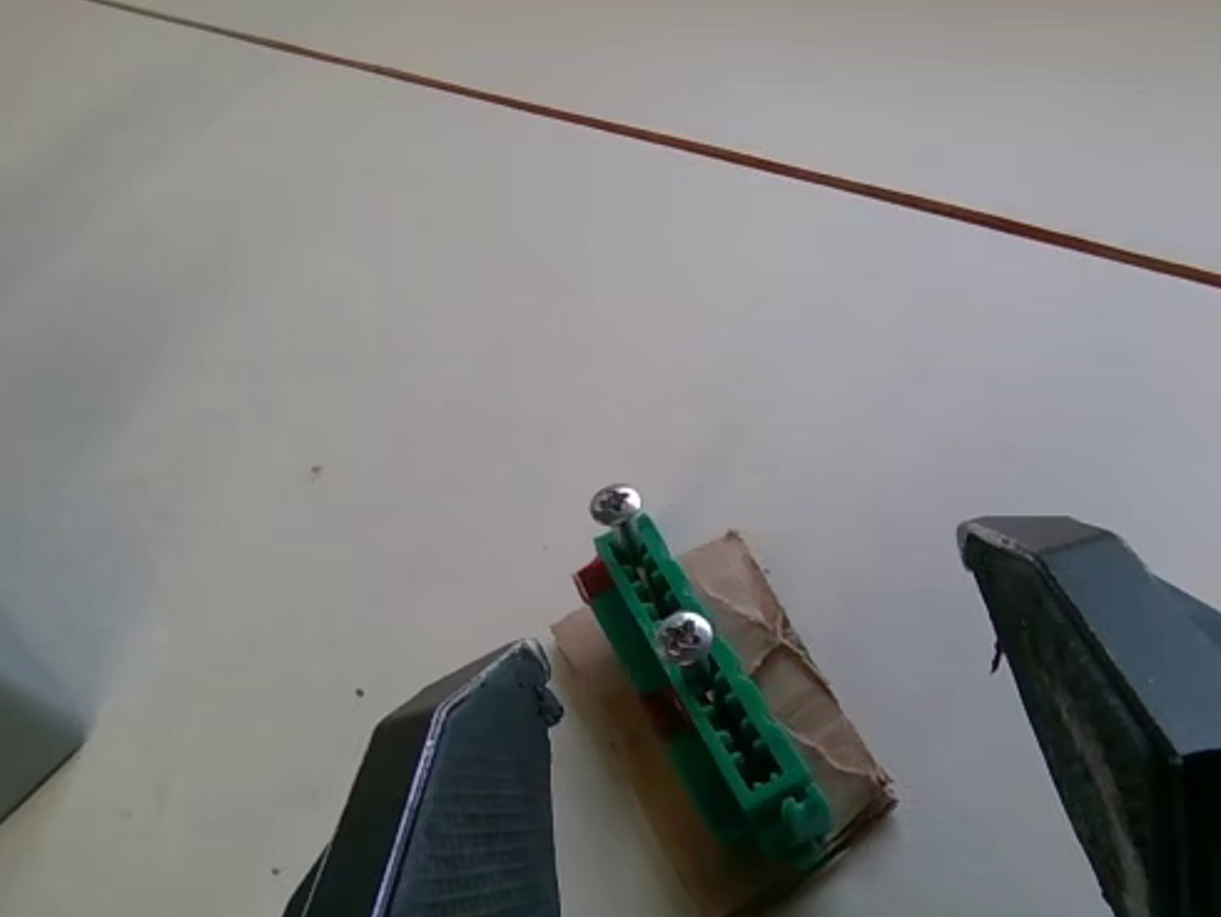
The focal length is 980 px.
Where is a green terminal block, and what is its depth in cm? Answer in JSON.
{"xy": [738, 763], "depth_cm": 10.9}
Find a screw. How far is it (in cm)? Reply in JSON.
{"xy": [684, 639], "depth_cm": 11.4}
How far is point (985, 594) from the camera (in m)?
0.097
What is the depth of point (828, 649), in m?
0.135
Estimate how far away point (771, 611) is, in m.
0.132
